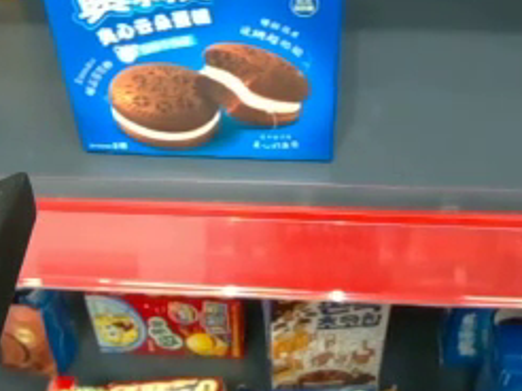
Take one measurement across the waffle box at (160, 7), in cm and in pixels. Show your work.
Real size: about 9.7 cm
Edge pixels: (46, 4), (343, 14)
Size in the image = sqrt((343 - 46)^2 + (14 - 4)^2) = 297 px
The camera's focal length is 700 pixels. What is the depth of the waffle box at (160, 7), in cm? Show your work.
Distance = focal length * real size / size in the image = 700 * 9.7 / 297 = 22.9 cm
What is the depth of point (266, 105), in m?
0.248
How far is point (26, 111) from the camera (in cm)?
29.6
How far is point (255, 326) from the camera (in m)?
0.687
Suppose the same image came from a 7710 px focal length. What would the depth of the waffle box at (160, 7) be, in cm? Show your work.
Distance = focal length * real size / size in the image = 7710 * 9.7 / 297 = 251.8 cm
